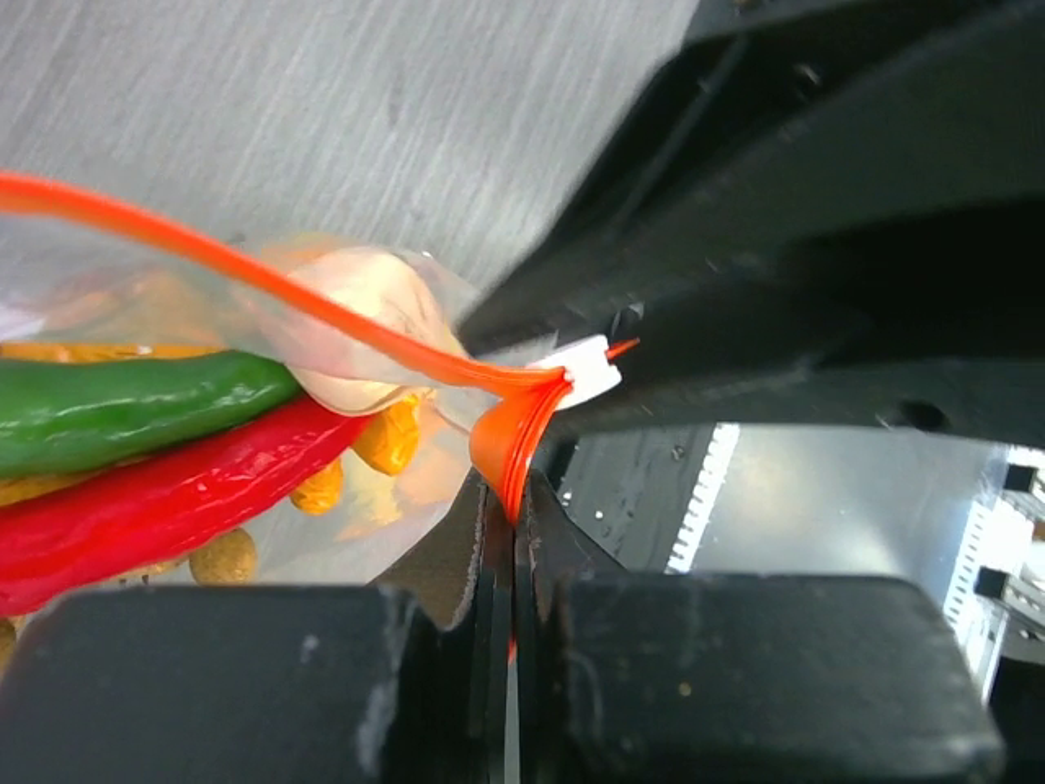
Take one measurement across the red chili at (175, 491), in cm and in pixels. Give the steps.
Real size: about 3.3 cm
Edge pixels: (161, 454), (195, 546)
Size in pixels = sqrt((195 - 161)^2 + (546 - 454)^2) = 98 px
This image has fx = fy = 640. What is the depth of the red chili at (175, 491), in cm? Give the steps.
Distance = focal length * real size / size in pixels = 640 * 3.3 / 98 = 21.6 cm
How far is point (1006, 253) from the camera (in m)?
0.095
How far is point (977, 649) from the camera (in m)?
0.664
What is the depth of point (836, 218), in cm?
9.0
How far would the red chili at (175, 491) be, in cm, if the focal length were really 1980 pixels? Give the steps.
Distance = focal length * real size / size in pixels = 1980 * 3.3 / 98 = 66.7 cm
